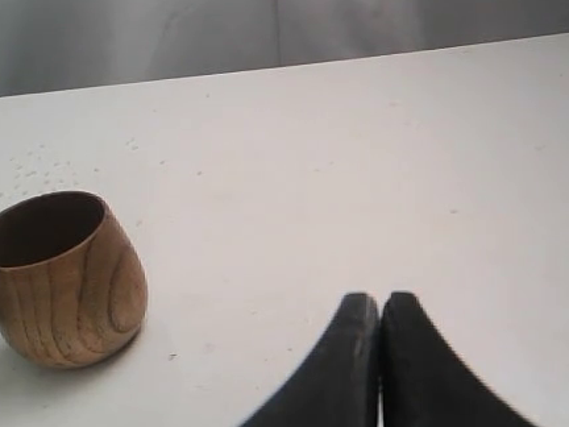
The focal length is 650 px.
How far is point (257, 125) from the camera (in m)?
0.582
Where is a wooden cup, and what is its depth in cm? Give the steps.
Position in the image: (55, 262)
Edge pixels: (22, 202), (101, 359)
Span in pixels = √((101 - 22)² + (359 - 202)²) = 176 px
Physical span ≈ 9.6 cm
Distance = focal length · physical span / span in pixels = 650 · 9.6 / 176 = 35.5 cm
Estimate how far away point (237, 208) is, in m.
0.476
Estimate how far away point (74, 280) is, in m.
0.332
